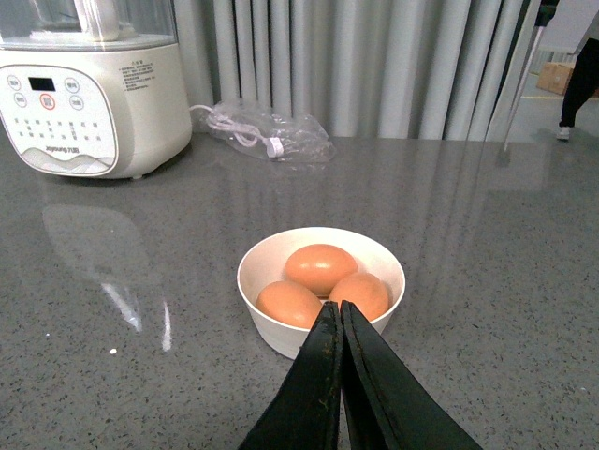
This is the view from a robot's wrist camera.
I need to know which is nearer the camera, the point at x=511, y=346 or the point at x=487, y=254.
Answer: The point at x=511, y=346
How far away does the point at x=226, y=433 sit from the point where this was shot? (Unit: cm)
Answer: Around 20.9cm
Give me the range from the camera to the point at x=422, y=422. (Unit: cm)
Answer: Around 6.0cm
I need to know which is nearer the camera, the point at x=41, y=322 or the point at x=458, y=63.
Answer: The point at x=41, y=322
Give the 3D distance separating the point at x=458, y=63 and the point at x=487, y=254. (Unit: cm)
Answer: Around 42.4cm
